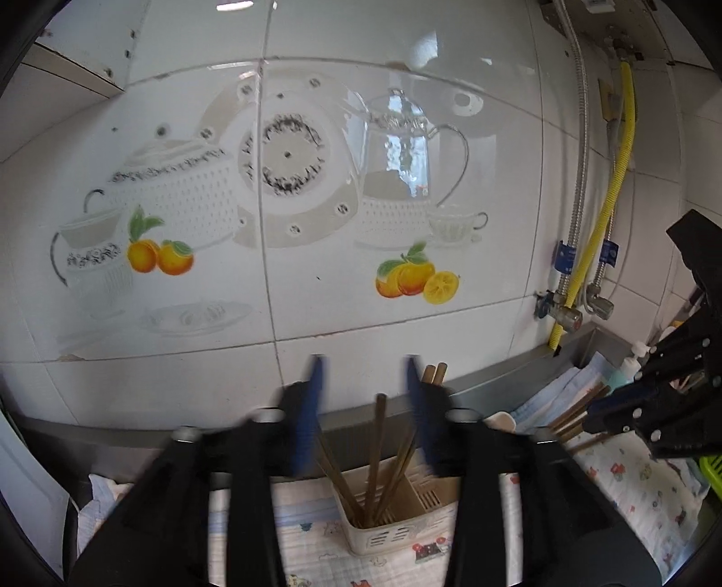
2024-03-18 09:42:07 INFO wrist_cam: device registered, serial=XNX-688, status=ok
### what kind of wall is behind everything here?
it's a white tiled wall with pictures of dishes and fruit printed on it.

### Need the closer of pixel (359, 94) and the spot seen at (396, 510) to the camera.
For pixel (359, 94) versus the spot seen at (396, 510), closer to the camera is pixel (359, 94).

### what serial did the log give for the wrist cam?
XNX-688

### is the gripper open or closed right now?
the gripper is open, with a gap between its two fingers.

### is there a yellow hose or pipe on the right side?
yes, a yellow one runs down the wall on the right.

